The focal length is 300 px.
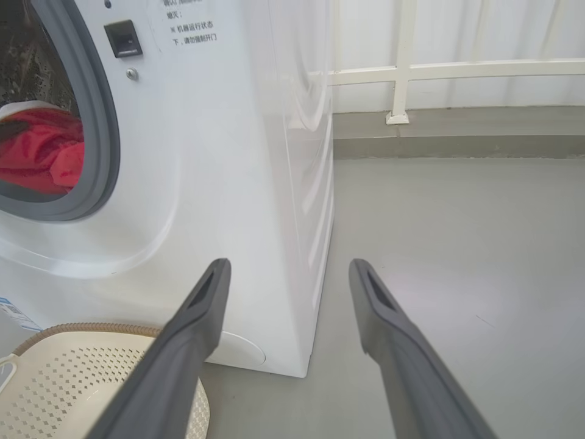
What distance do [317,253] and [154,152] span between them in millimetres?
310

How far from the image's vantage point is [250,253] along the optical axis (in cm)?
29.3

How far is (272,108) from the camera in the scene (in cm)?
23.0

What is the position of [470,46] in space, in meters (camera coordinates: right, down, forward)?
(0.580, -0.566, 1.020)

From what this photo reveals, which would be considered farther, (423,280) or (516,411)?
(423,280)

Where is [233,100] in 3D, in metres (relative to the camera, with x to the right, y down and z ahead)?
(-0.040, -0.080, 0.206)

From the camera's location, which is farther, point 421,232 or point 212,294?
point 421,232

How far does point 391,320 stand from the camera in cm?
7.9

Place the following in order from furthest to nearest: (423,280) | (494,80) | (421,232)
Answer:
(494,80)
(421,232)
(423,280)

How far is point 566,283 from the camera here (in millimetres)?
573

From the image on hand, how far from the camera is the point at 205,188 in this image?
0.835 feet

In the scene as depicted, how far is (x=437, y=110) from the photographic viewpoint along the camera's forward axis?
1.171 metres

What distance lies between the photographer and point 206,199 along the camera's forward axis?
26.2cm

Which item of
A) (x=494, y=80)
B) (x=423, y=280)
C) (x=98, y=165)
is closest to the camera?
(x=98, y=165)

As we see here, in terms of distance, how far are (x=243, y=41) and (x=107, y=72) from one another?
0.404 feet

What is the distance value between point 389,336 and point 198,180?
213 millimetres

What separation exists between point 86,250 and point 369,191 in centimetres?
74.4

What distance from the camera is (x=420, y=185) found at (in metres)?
0.906

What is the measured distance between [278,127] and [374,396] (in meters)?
0.419

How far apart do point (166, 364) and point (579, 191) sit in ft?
3.560

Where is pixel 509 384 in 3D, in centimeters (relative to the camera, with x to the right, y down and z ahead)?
(32.9, 25.0, 43.5)

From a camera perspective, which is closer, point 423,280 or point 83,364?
point 83,364

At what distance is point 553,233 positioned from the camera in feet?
2.245
